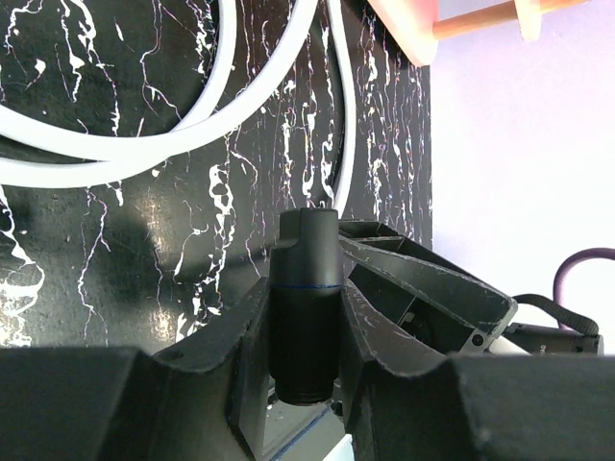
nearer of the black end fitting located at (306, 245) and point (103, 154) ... the black end fitting located at (306, 245)
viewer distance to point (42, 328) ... 22.0 cm
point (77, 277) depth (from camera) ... 23.4 cm
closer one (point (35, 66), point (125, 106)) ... point (35, 66)
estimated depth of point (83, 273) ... 23.7 cm
